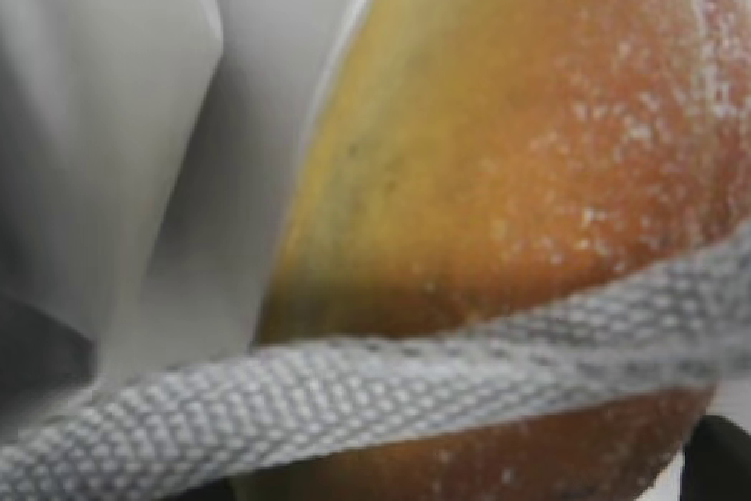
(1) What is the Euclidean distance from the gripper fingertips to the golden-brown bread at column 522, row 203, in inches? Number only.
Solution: 2.2
